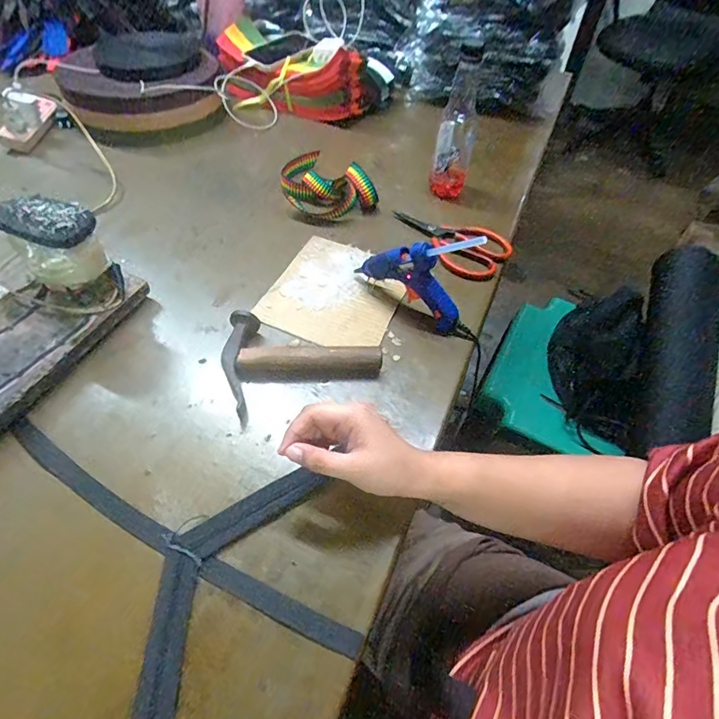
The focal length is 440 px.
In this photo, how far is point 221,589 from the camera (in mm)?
351

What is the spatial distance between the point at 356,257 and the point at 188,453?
1.063 feet

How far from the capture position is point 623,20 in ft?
5.24

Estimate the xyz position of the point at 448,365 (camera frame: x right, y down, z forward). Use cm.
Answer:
(10.0, 0.7, 49.7)

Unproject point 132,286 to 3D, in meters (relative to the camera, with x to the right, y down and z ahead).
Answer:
(-0.259, -0.084, 0.507)

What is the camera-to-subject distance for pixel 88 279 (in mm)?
465

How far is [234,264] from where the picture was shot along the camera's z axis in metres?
0.57

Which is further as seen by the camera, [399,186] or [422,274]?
[399,186]

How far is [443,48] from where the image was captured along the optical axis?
0.78m

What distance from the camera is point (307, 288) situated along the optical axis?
55.5 centimetres

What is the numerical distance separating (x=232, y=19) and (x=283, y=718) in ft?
3.26

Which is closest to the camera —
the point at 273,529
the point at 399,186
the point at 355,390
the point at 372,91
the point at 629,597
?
the point at 629,597

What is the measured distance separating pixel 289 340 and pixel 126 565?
26.6cm

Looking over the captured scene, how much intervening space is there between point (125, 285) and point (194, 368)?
0.13 m

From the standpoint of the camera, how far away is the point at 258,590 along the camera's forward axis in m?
0.35

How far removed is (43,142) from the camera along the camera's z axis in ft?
2.35

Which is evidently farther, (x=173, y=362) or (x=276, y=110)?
(x=276, y=110)

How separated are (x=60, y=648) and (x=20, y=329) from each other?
1.009 ft

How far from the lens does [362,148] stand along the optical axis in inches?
30.98

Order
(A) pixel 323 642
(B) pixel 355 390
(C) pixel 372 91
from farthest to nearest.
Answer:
(C) pixel 372 91 → (B) pixel 355 390 → (A) pixel 323 642

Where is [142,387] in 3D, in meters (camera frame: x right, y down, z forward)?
(-0.227, 0.030, 0.463)

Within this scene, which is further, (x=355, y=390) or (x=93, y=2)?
(x=93, y=2)

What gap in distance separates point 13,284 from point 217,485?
34.8cm
